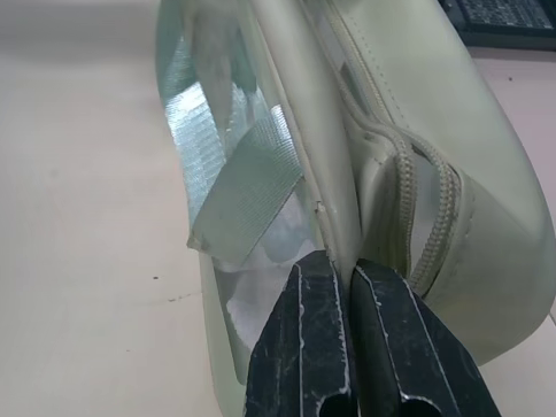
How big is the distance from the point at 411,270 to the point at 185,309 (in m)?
0.169

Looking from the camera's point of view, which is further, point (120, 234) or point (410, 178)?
point (120, 234)

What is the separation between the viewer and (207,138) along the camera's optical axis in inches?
8.00

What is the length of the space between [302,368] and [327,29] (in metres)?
0.115

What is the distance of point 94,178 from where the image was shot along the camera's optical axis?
28.1 cm

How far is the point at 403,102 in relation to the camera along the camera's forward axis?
12.9cm

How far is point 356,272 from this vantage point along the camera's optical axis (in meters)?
0.085

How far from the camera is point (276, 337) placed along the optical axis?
6.9 cm

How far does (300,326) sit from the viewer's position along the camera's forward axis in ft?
0.220

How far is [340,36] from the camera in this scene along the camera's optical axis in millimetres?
143

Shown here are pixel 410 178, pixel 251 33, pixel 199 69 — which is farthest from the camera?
pixel 199 69

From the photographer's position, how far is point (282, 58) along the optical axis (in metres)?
0.111

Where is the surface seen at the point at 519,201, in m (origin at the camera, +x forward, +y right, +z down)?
(0.106, 0.058, -0.002)

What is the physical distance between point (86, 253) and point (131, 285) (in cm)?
3.1

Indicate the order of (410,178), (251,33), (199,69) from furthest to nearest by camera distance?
(199,69), (251,33), (410,178)

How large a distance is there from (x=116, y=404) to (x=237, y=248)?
4.56 inches

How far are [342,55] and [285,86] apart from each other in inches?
1.50

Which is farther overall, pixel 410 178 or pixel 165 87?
pixel 165 87

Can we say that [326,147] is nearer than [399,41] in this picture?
Yes

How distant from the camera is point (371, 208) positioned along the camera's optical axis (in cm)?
9.5

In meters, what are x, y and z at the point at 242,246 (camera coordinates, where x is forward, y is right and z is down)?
(0.147, -0.011, 0.012)

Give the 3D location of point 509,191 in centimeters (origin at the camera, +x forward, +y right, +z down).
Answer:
(10.7, 5.6, -0.4)
